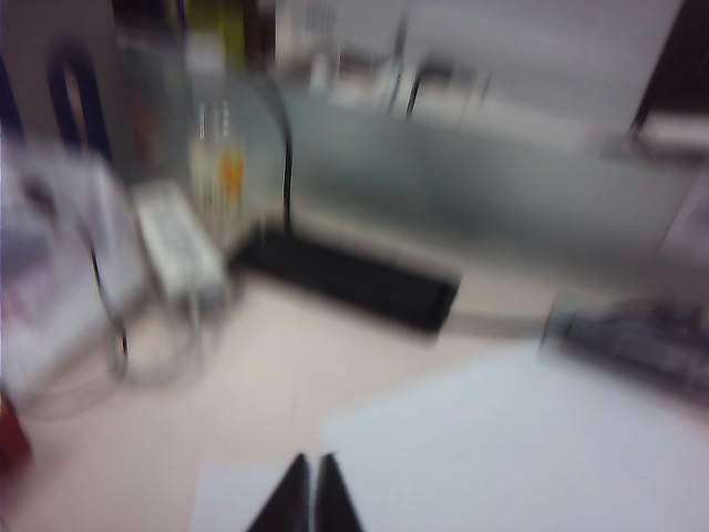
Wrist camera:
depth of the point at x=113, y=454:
0.390 meters
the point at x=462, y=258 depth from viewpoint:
0.628 meters
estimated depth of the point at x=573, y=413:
0.448 meters
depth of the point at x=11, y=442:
0.360 meters
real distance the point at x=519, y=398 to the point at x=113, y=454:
0.341 meters
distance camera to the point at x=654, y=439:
0.431 meters
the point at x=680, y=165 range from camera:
0.469 meters
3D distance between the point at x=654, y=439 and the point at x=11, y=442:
0.505 meters
